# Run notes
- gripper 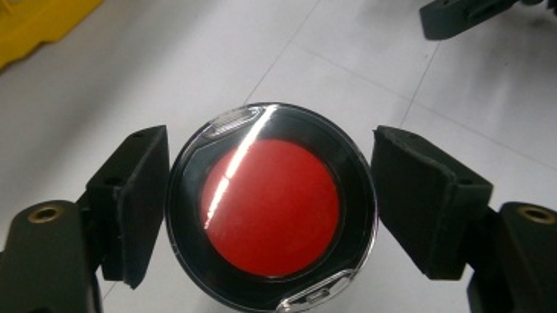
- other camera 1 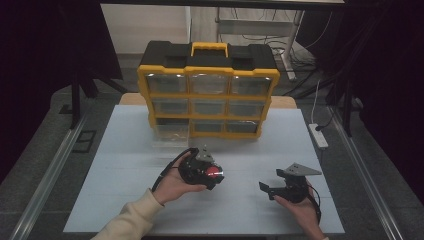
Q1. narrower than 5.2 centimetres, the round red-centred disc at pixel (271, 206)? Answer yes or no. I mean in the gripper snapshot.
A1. yes

